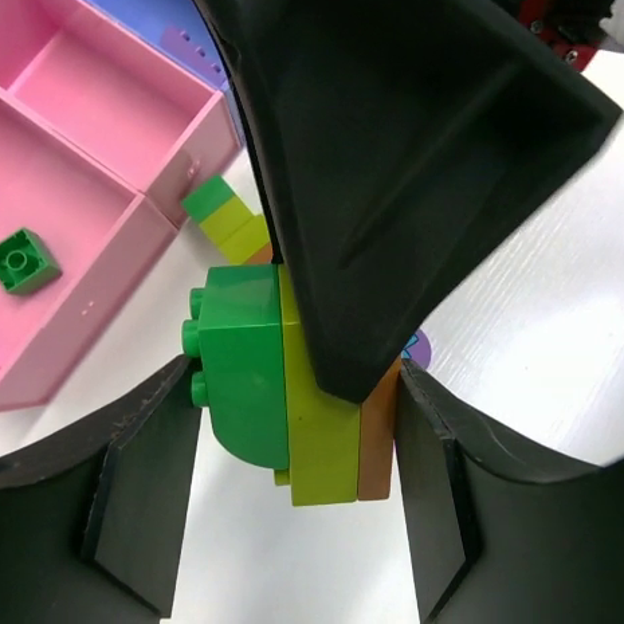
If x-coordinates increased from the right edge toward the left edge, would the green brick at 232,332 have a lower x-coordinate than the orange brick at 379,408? no
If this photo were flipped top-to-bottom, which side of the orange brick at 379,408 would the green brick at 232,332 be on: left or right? left
